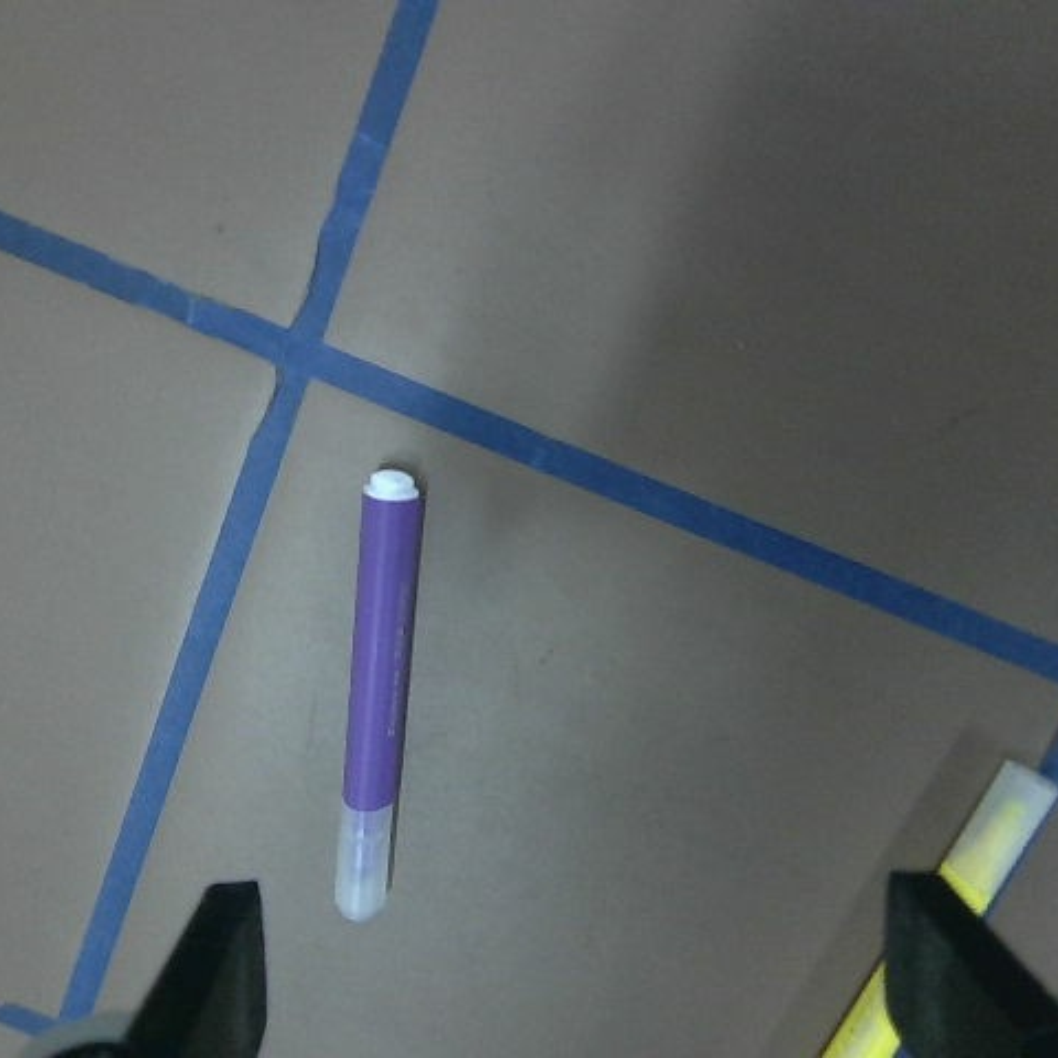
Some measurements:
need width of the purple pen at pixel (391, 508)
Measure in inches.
Looks like 0.6 in.
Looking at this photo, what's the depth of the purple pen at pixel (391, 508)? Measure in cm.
It's roughly 27.5 cm from the lens.
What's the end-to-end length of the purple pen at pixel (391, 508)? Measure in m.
Around 0.136 m, longest side.
